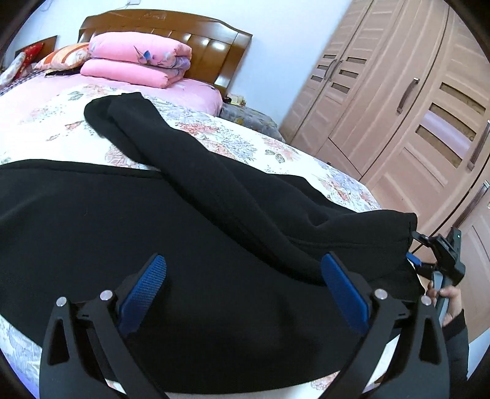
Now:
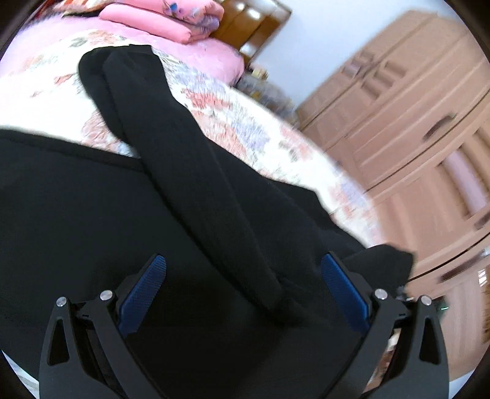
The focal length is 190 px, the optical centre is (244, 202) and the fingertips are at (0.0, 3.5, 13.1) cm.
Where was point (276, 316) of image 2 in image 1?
[290, 266]
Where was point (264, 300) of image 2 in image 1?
[279, 256]
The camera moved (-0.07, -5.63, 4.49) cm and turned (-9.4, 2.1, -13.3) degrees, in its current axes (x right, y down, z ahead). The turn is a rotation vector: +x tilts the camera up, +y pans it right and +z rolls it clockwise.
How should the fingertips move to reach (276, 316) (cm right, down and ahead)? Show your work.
Same point in image 1: (290, 266)
Lens distortion: too large to triangulate
Depth ≈ 15.4 cm
Right of the camera ≈ 3.1 cm
Down from the camera ≈ 10.8 cm
From the fingertips = (right, down, depth) - fingertips = (3.1, 10.8, 15.4) - (0.0, 3.5, 13.1) = (3.1, 7.3, 2.3) cm
If I closed now, would that point be between the fingertips? no
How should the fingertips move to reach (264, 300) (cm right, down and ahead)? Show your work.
Same point in image 1: (279, 256)
Lens distortion: too large to triangulate
Depth ≈ 15.4 cm
Right of the camera ≈ 1.9 cm
Down from the camera ≈ 8.9 cm
From the fingertips = (right, down, depth) - fingertips = (1.9, 8.9, 15.4) - (0.0, 3.5, 13.1) = (1.9, 5.4, 2.3) cm
If I closed now, would that point be between the fingertips? no
